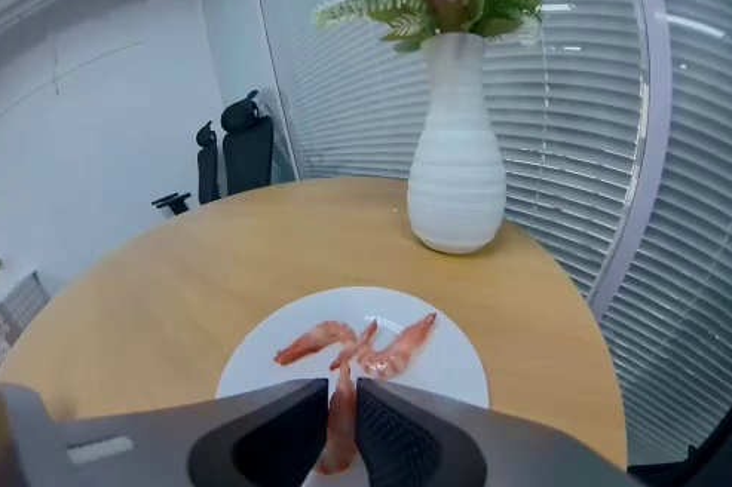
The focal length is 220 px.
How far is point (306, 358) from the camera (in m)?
0.138
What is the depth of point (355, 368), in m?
0.127
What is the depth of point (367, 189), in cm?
47.8
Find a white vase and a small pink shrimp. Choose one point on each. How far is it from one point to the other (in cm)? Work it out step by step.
White vase: at (456, 177), depth ~ 17.4 cm
Small pink shrimp: at (328, 333), depth ~ 14.9 cm
Difference in the image plane ~ 16.4 cm
Depth difference = 17.4 - 14.9 = 2.5 cm
Straight-line distance = sqrt(difference in the image plane**2 + depth difference**2) = sqrt(16.4**2 + 2.5**2) = 16.6 cm
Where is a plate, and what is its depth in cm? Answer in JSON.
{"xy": [456, 377], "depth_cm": 10.7}
